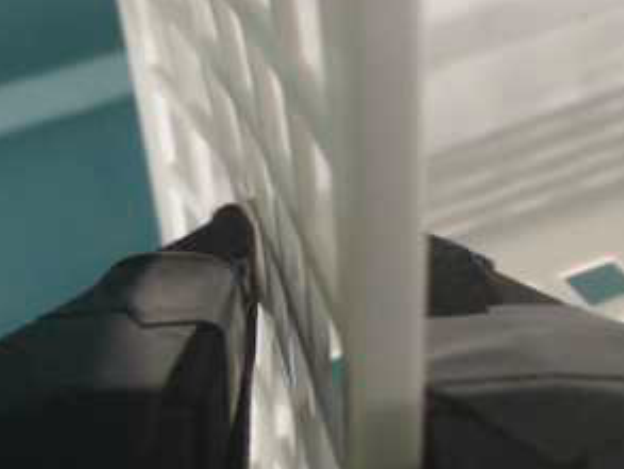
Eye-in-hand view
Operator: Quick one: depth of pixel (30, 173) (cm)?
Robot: 36.7cm.
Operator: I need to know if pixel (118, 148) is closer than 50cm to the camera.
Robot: Yep.
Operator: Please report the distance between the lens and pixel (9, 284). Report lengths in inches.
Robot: 14.9in.
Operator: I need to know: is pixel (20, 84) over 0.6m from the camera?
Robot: Nope.
